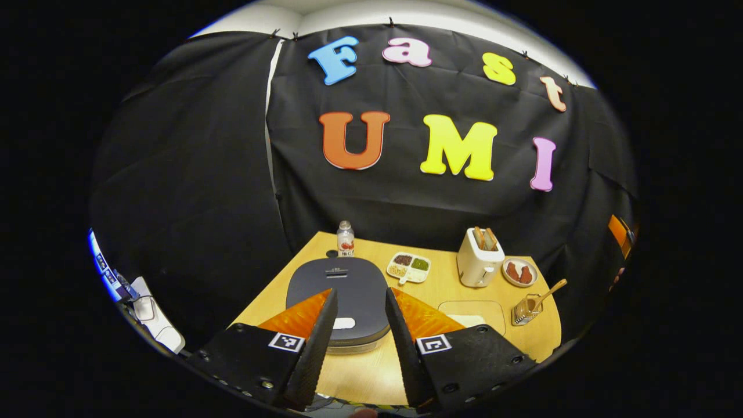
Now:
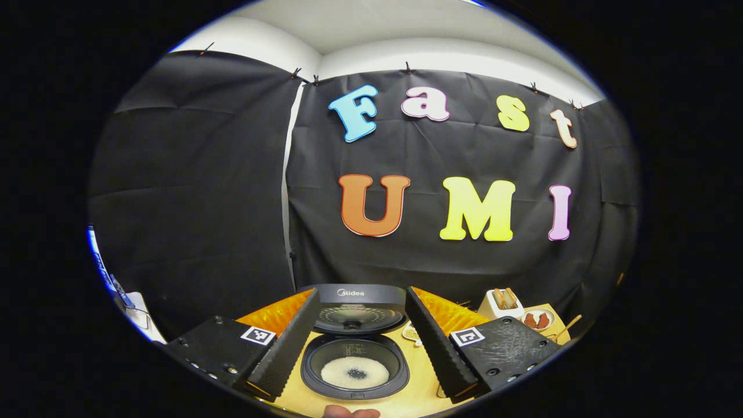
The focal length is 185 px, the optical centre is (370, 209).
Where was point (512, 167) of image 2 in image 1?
[495, 113]
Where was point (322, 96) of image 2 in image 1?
[301, 49]
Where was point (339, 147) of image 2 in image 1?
[319, 90]
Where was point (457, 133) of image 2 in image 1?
[439, 77]
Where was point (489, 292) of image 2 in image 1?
[469, 231]
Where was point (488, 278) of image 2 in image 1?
[469, 217]
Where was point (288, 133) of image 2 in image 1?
[267, 84]
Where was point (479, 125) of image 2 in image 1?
[462, 73]
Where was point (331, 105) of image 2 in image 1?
[310, 55]
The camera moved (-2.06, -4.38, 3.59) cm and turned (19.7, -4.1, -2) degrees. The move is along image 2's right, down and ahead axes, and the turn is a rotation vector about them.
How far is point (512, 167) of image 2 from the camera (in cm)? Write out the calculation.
Match in image 1: (495, 113)
Lens distortion: too large to triangulate
Depth by eye ≈ 67.5 cm
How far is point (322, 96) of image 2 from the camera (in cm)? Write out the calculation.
Match in image 1: (301, 49)
Lens distortion: too large to triangulate
Depth by eye ≈ 88.1 cm
